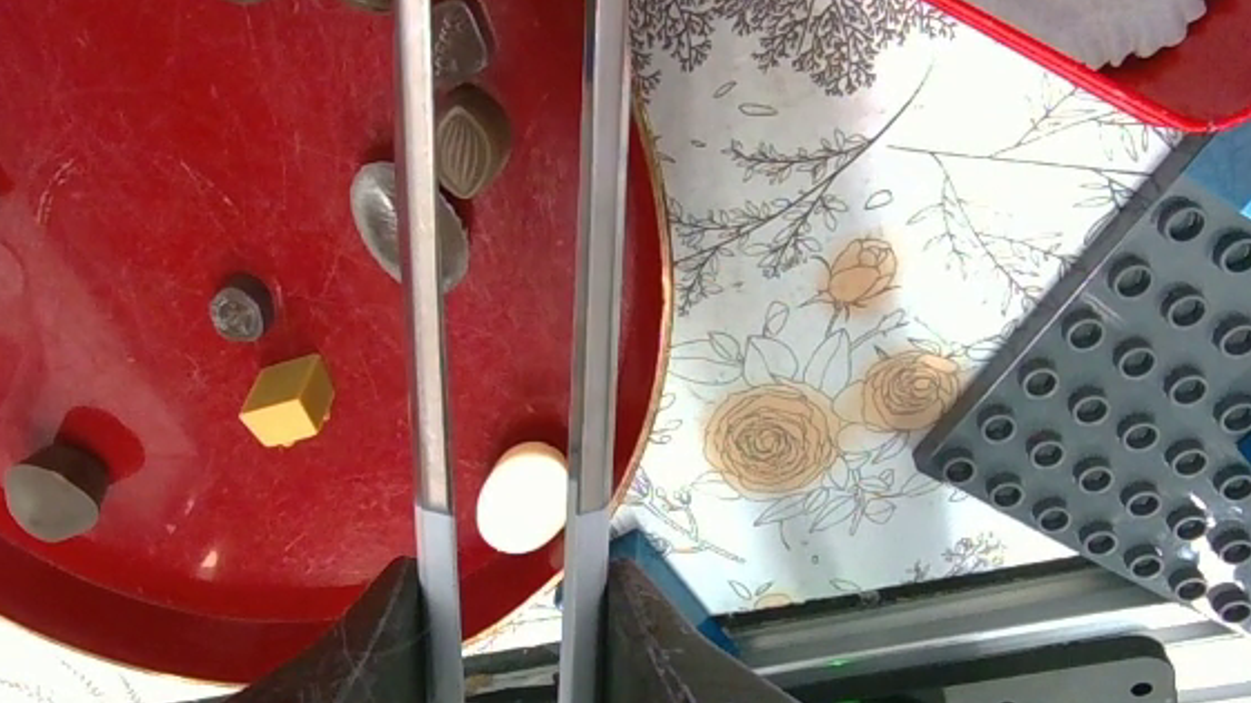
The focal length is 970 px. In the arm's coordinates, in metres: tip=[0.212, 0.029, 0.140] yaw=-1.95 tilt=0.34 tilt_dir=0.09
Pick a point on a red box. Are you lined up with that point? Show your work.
Red box: at (1209, 81)
Where the gripper would land: (597, 254)
Error right in the picture: about 0.116 m
Error up in the picture: about 0.058 m
Picture right, in the arm's axes = (cos(yaw), sin(yaw)) = (cos(-1.95), sin(-1.95)) = (-0.370, -0.929)
Picture up, in the arm's axes = (-sin(yaw), cos(yaw)) = (0.929, -0.370)
Move = error right * picture right + error up * picture up = 0.116 * (-0.370, -0.929) + 0.058 * (0.929, -0.370) = (0.011, -0.129) m
Goal = tip + move = (0.212, 0.029) + (0.011, -0.129) = (0.223, -0.100) m
Length of the move = sqrt(0.011^2 + (-0.129)^2) = 0.129 m
Lined up (within 0.02 m)? 0.129 >= 0.02, so no
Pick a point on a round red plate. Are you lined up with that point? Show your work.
Round red plate: at (172, 119)
Where the gripper would land: (597, 254)
Error right in the picture: about -0.114 m
Error up in the picture: about 0.034 m
Picture right, in the arm's axes = (cos(yaw), sin(yaw)) = (cos(-1.95), sin(-1.95)) = (-0.370, -0.929)
Picture up, in the arm's axes = (-sin(yaw), cos(yaw)) = (0.929, -0.370)
Move = error right * picture right + error up * picture up = -0.114 * (-0.370, -0.929) + 0.034 * (0.929, -0.370) = (0.074, 0.093) m
Goal = tip + move = (0.212, 0.029) + (0.074, 0.093) = (0.286, 0.122) m
Length of the move = sqrt(0.074^2 + 0.093^2) = 0.119 m
Lined up (within 0.02 m)? 0.119 >= 0.02, so no
